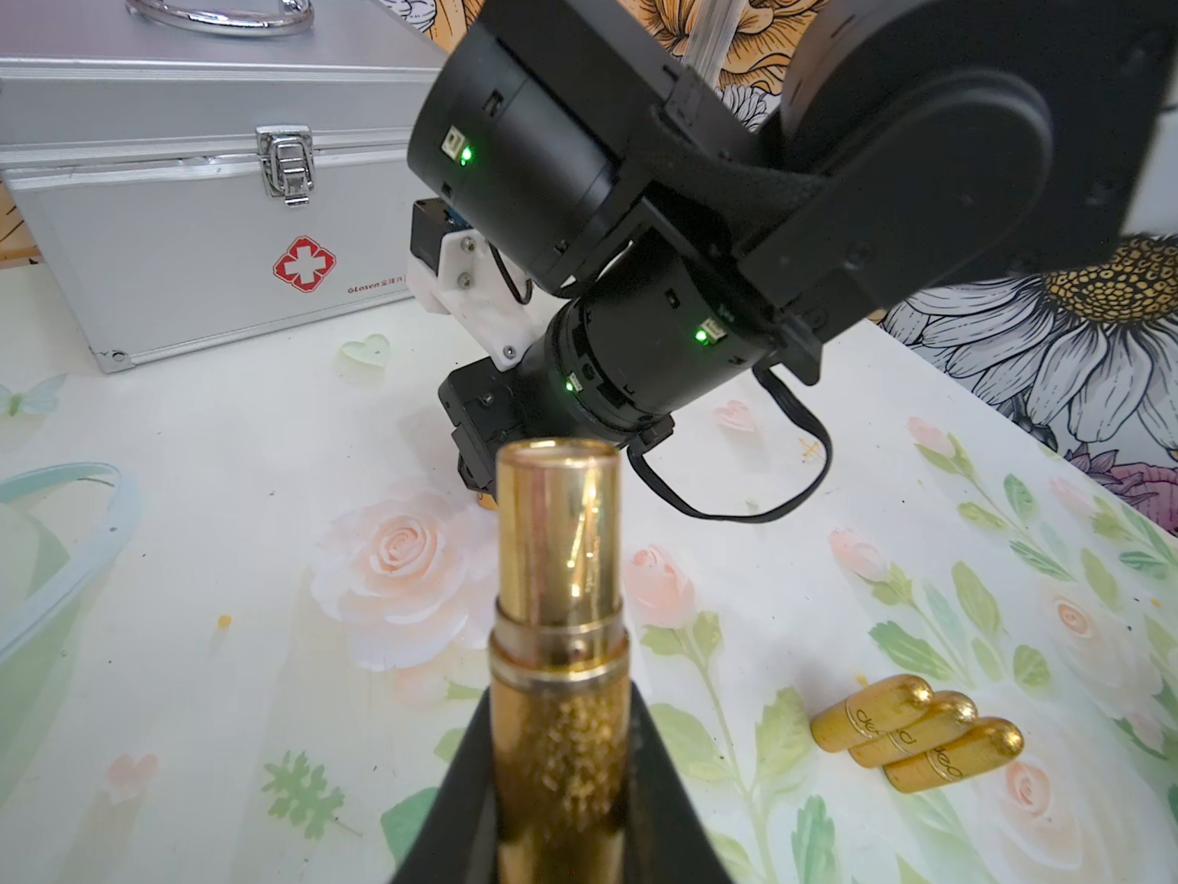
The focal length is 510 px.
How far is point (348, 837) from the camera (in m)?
0.21
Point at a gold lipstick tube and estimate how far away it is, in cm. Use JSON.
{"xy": [537, 753], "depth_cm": 6.4}
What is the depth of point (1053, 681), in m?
0.34
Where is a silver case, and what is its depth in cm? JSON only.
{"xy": [120, 108], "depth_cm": 24.8}
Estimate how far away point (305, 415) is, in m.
0.34
